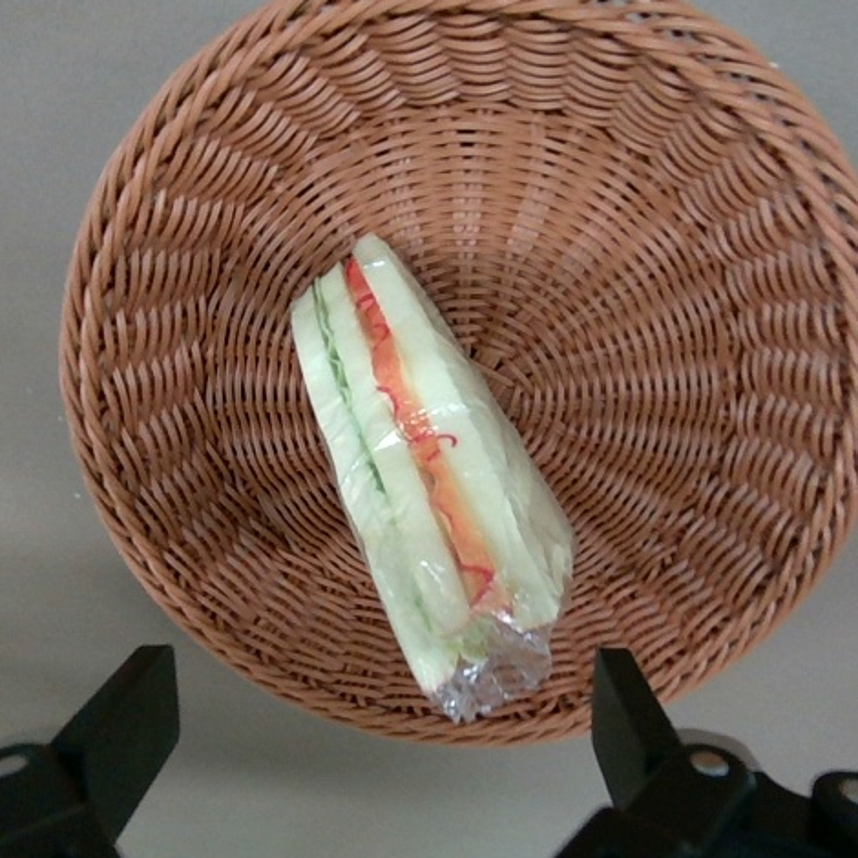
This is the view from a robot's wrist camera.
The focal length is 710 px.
[request] How far must you still advance to be level with the round reddish-brown woven wicker basket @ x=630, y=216?
A: 20.6 centimeters
B: 6.8 centimeters
C: 11.8 centimeters
[reply] C
[request] do i go right to grab the round reddish-brown woven wicker basket?
A: No
B: Yes
[reply] B
[request] What's the image-vertical offset of the round reddish-brown woven wicker basket from the gripper's line in the wrist camera?
A: up by 11.4 centimeters
B: down by 11.4 centimeters
[reply] A
